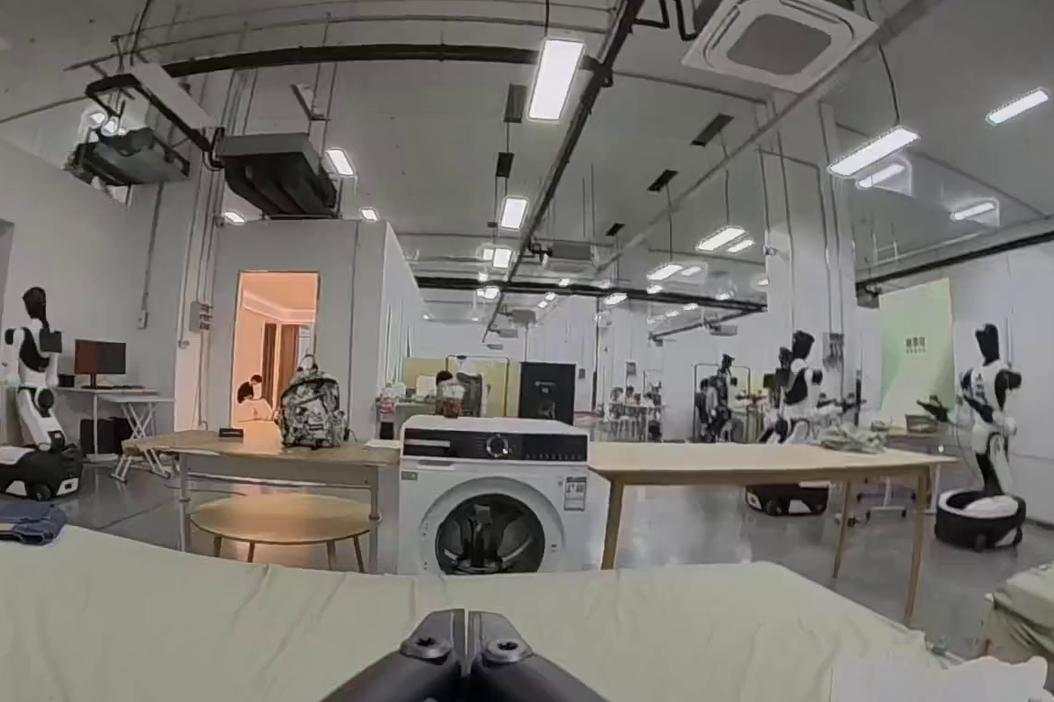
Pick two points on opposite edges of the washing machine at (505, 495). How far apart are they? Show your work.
Physical size ≈ 58.9 cm
Opposite edges: (399, 494), (586, 497)
Size in the image = √((586 − 399)² + (497 − 494)²) = 187 px
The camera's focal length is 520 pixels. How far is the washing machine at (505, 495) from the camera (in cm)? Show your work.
Depth = focal length × physical size / size in the image = 520 × 58.9 / 187 = 163.8 cm
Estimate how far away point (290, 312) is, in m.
7.22
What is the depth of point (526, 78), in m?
6.52
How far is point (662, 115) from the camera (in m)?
7.00
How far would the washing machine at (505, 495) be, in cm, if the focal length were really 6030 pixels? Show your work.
Depth = focal length × physical size / size in the image = 6030 × 58.9 / 187 = 1899.3 cm
